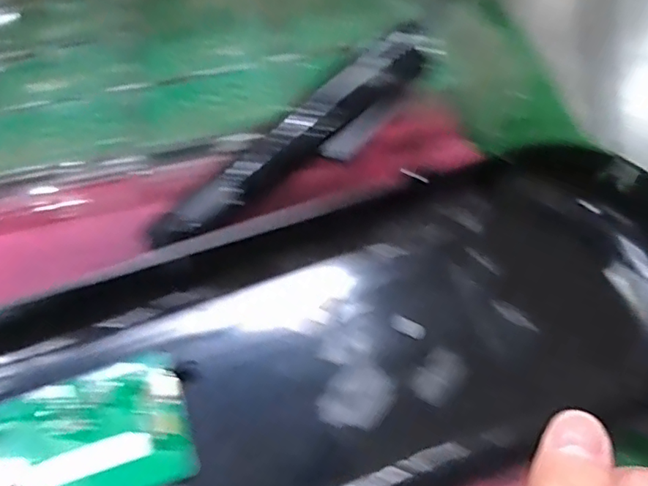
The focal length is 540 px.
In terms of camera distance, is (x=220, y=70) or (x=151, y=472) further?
(x=220, y=70)

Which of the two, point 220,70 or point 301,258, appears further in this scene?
point 220,70

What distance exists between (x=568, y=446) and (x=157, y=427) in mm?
184

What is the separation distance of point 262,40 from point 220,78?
0.05m

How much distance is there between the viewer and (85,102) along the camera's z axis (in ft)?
1.28

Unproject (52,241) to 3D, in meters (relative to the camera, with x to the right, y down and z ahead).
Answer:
(-0.184, -0.001, 0.369)

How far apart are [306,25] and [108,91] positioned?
0.15 meters

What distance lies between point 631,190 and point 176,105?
11.47 inches

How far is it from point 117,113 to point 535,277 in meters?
0.33

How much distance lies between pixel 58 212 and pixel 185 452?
0.20 meters

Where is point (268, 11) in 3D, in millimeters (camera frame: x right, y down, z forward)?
(-44, -182, 427)

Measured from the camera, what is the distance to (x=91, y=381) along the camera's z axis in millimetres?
263

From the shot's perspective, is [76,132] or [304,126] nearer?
[304,126]

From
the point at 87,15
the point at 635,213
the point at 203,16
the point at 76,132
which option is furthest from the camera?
the point at 87,15

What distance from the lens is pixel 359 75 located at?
299 millimetres

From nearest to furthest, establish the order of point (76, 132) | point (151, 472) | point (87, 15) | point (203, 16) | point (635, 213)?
point (151, 472)
point (635, 213)
point (76, 132)
point (203, 16)
point (87, 15)

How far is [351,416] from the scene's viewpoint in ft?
0.87

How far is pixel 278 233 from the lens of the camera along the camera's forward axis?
0.903ft

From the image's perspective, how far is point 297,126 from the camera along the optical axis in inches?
11.99

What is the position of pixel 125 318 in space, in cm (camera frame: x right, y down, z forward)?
(-9.9, 3.8, 27.3)

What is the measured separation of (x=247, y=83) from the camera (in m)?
0.39

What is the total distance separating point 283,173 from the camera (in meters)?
0.31

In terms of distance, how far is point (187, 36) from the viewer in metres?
0.42
